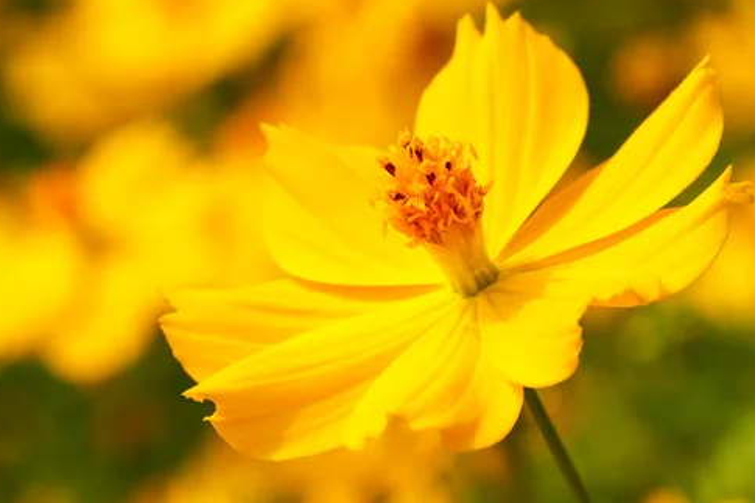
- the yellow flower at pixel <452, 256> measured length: 2 in.
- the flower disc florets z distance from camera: 9 in.
